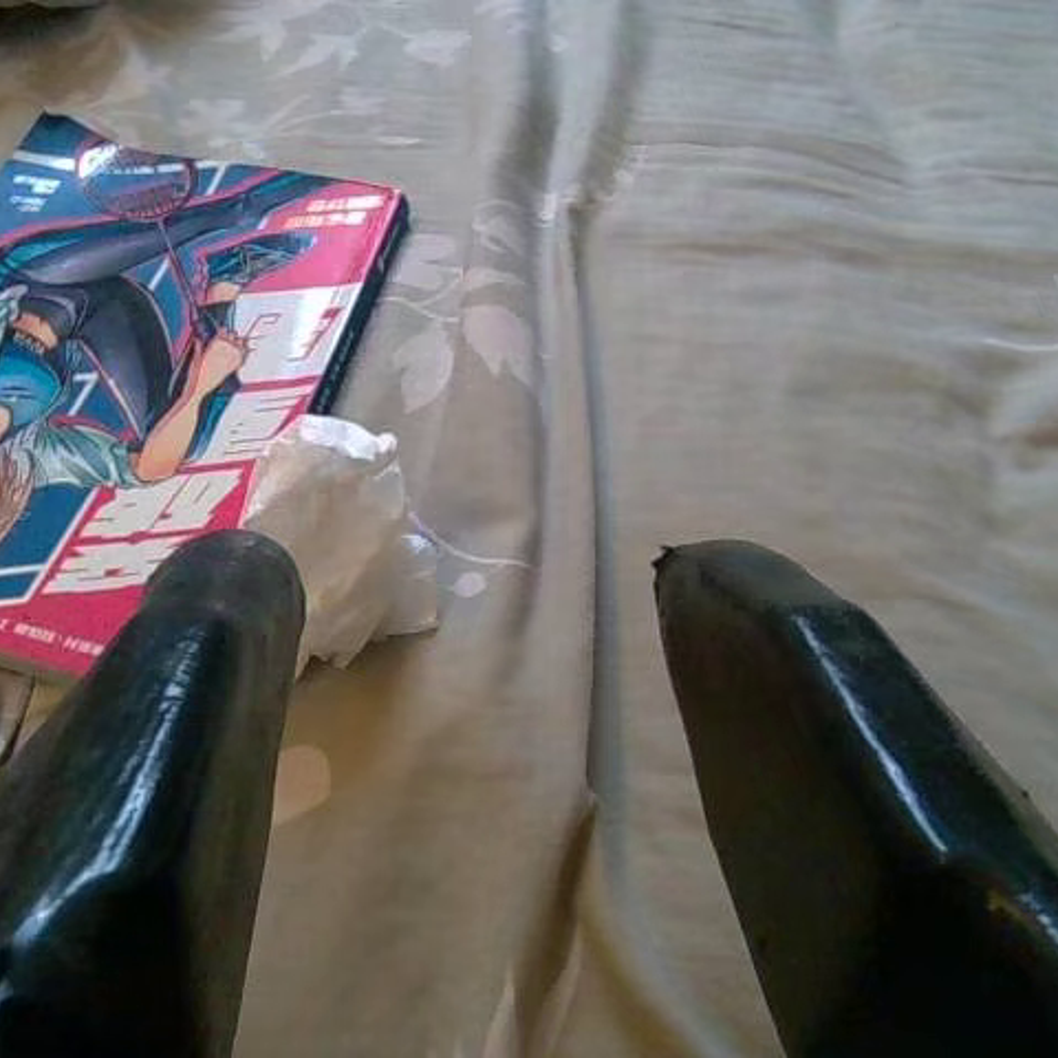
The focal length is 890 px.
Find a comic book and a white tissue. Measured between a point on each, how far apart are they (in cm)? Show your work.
Comic book: at (58, 406), depth ~ 26.9 cm
White tissue: at (327, 494), depth ~ 20.9 cm
Offset across the image ~ 9.6 cm
Depth offset = 26.9 - 20.9 = 6.0 cm
Straight-line distance = sqrt(offset across the image**2 + depth offset**2) = sqrt(9.6**2 + 6.0**2) = 11.3 cm
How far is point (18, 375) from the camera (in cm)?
27.4
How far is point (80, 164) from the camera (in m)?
0.330
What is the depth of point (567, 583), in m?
0.245
